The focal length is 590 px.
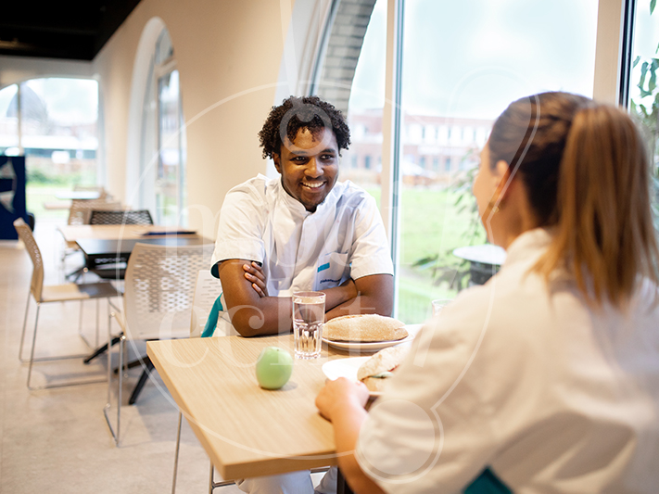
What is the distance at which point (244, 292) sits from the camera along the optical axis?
1.65 metres

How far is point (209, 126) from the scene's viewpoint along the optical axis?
4.42 m

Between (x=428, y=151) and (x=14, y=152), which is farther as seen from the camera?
(x=14, y=152)

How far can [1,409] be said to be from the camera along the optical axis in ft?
9.17

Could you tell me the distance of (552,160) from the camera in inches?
30.8

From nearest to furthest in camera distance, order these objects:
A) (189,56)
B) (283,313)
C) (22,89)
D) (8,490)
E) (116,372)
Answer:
(283,313) → (8,490) → (116,372) → (189,56) → (22,89)

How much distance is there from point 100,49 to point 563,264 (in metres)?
10.6

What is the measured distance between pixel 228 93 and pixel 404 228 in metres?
1.82

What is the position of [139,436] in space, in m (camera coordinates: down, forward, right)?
(0.83, 2.58, -0.84)

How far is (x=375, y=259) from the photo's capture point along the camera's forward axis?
71.9 inches

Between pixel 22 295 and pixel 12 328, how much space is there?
128 cm

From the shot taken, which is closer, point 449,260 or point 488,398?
point 488,398

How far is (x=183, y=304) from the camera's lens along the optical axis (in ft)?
8.85

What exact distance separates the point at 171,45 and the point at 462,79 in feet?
19.2

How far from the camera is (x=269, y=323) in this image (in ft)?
5.23

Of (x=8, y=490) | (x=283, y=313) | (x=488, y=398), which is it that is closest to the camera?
(x=488, y=398)

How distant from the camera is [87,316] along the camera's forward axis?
15.0 ft

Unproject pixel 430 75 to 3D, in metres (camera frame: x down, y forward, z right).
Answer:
(-0.66, 2.28, 0.39)

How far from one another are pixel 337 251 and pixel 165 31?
574 centimetres

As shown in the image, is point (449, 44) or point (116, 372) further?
point (116, 372)

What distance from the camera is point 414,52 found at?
9.12 feet

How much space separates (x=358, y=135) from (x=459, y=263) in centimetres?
91

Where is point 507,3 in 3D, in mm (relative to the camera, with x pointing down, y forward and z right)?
(-840, 2025, 613)
